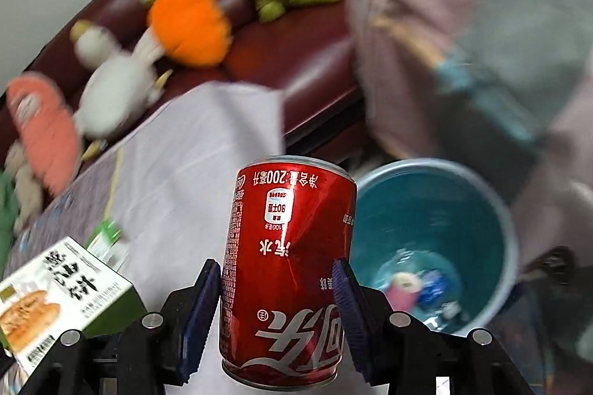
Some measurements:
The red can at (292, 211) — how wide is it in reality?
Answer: From the image, the width of the red can at (292, 211) is estimated at 4.3 cm.
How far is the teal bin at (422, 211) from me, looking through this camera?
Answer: The distance between the lens and the teal bin at (422, 211) is 39.5 cm.
